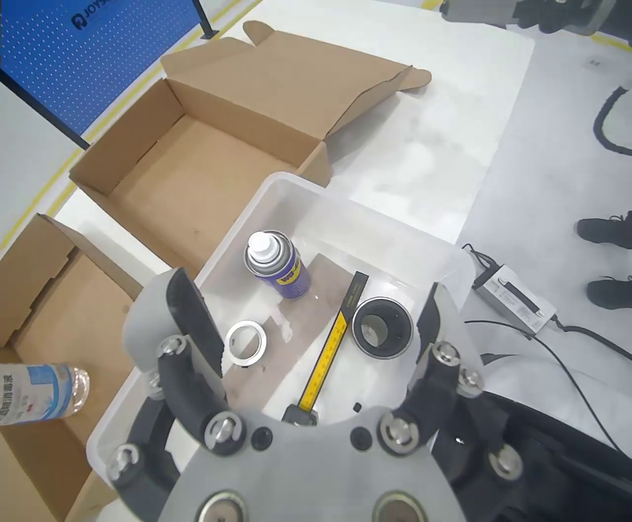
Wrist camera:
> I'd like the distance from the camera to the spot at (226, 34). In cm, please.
roughly 48.5 cm
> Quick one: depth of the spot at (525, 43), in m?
roughly 0.366 m
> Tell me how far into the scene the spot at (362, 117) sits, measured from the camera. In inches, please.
roughly 14.1 in
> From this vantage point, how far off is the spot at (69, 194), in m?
roughly 1.608 m
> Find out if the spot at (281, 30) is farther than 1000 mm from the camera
no
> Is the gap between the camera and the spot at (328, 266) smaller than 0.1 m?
no
